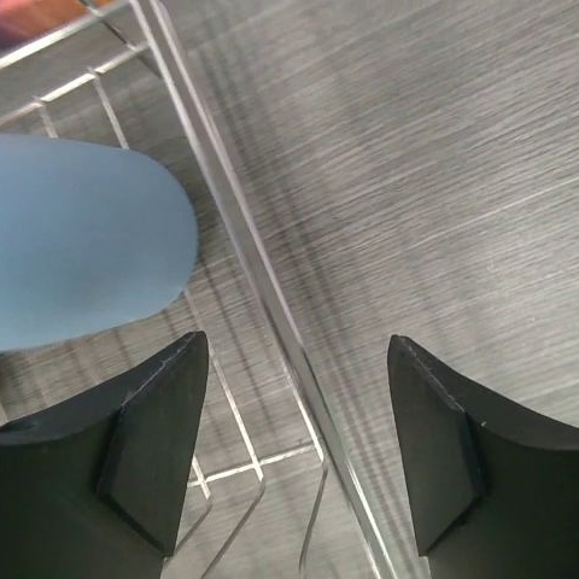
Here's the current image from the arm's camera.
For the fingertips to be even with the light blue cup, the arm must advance 1.0 cm.
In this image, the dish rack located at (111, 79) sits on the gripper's left.
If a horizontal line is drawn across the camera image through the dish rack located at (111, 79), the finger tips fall below it.
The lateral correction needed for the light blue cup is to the left.
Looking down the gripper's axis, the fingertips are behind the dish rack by 14.6 cm.
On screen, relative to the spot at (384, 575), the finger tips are higher.
